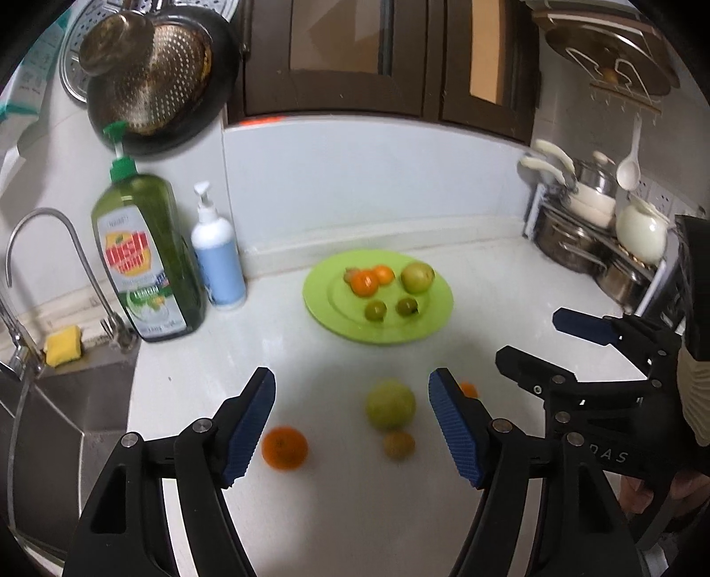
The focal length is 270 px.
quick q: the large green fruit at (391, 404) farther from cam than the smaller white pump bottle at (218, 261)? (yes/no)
no

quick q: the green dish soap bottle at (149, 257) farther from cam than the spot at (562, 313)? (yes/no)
yes

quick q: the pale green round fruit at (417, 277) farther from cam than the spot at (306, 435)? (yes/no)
yes

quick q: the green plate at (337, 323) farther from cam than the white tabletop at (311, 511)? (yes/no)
yes

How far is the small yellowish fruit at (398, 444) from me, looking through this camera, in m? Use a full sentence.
The small yellowish fruit at (398, 444) sits 0.215 metres from the camera.

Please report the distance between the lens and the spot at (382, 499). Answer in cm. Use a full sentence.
Measured from the camera, the spot at (382, 499) is 19.2 centimetres away.

